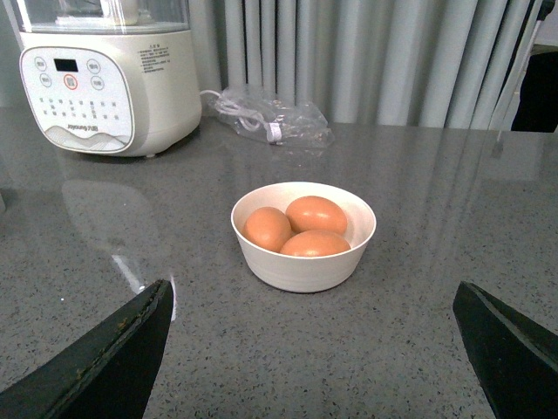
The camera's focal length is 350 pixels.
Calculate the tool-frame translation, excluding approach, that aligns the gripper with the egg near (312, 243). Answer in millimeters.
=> 16 right / 77 down
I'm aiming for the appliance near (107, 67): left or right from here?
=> left
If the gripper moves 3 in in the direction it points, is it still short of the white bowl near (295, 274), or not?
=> yes
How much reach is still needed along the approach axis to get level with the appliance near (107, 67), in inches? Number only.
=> 14.2
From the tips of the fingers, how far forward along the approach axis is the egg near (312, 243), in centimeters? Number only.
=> 13.4
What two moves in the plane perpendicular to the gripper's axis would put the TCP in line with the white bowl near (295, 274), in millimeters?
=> 3 right / 94 down
